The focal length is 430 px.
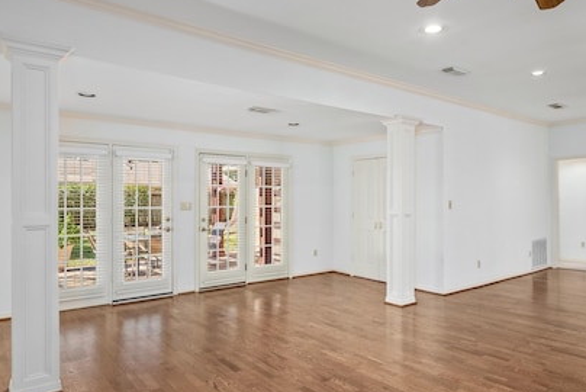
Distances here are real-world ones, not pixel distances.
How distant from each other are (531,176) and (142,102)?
6456 mm

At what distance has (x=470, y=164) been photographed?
20.2ft

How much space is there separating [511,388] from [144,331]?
3635 mm

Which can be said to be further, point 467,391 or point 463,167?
point 463,167

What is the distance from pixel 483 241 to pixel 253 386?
4590 millimetres

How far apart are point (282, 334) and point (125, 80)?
2906 millimetres

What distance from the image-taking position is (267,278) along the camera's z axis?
24.5 feet

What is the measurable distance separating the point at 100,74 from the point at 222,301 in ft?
11.0

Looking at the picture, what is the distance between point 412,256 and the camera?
548 centimetres

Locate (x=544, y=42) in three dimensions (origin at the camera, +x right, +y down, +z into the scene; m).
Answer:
(2.36, -1.43, 3.74)

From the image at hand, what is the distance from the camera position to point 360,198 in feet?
24.9

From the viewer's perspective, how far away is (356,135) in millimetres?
7384

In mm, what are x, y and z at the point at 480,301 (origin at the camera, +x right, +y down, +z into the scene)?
(2509, 1401, 5425)

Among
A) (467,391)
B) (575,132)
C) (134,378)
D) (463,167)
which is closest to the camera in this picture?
(467,391)

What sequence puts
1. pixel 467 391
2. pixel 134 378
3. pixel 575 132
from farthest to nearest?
pixel 575 132, pixel 134 378, pixel 467 391

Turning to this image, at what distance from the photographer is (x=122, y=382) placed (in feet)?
11.3

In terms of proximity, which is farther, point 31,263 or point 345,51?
point 345,51

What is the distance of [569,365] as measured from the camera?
3269mm

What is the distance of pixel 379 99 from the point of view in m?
4.86

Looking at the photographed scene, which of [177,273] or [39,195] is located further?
[177,273]

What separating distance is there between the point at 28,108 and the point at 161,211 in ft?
11.4

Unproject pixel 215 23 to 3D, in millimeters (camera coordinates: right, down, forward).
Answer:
(-594, -1360, 3489)

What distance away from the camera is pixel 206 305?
5867 millimetres
